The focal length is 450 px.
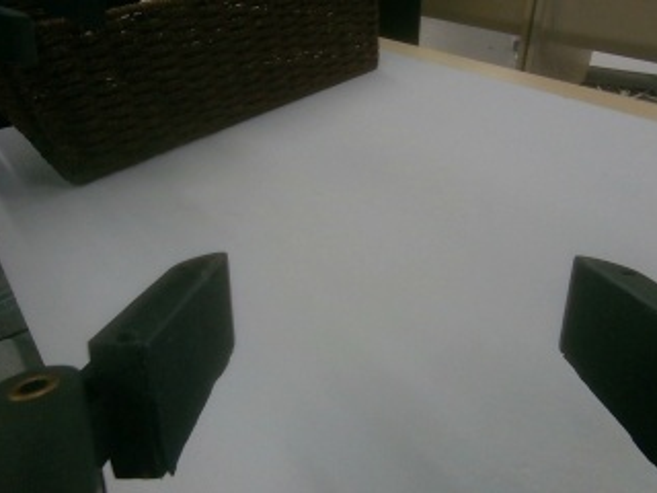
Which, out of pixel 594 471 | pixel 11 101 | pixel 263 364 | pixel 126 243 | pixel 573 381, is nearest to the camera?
pixel 594 471

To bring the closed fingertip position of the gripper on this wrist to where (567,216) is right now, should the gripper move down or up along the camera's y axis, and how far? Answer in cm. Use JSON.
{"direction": "up", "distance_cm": 2.7}

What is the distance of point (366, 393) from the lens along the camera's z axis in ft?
0.69

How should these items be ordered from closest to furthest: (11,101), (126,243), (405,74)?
(126,243) < (11,101) < (405,74)

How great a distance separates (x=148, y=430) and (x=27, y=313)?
262 mm

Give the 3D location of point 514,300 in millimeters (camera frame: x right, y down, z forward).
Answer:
(104, 30, 243)

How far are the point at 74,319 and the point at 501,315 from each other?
0.805 ft

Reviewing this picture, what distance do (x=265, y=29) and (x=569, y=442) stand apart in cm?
41.8

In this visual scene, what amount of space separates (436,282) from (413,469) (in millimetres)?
110

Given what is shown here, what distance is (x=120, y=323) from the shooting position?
2.80 inches

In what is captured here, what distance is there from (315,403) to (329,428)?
0.01 metres

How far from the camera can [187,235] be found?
324 millimetres

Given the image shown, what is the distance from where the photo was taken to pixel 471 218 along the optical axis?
30.5 cm

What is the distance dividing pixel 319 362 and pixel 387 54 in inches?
19.11

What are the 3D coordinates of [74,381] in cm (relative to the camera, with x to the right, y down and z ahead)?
(-3.5, 1.9, 6.4)

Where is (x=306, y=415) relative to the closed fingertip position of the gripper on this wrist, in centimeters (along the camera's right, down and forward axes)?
(-2.6, 7.2, 9.5)

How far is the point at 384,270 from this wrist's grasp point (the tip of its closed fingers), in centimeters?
16.3

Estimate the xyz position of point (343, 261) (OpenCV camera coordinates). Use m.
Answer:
(0.010, 0.010, 0.284)

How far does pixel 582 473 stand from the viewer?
171 mm

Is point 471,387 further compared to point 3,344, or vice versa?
point 3,344

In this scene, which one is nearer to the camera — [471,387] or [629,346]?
[629,346]

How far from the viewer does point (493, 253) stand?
275 millimetres

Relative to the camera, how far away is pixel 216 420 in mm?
211

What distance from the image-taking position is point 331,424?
20.2cm

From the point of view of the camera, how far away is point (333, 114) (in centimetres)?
46.0

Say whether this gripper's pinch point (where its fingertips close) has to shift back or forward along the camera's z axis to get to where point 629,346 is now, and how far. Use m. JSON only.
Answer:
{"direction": "back", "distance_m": 0.034}

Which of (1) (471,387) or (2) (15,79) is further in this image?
(2) (15,79)
